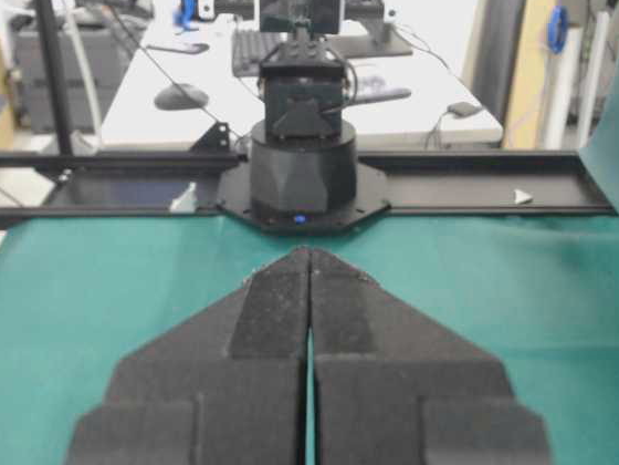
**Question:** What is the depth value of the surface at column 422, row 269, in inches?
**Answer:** 29.1 in.

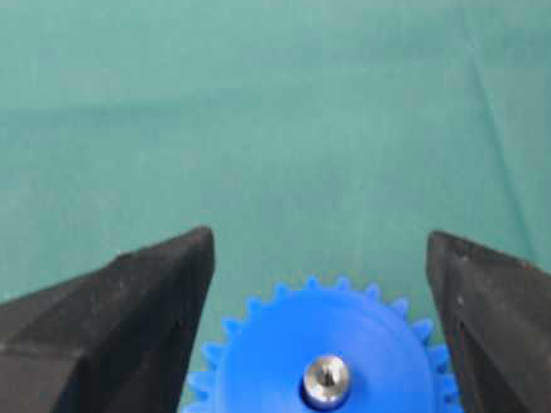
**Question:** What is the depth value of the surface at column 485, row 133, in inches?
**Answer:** 12.2 in.

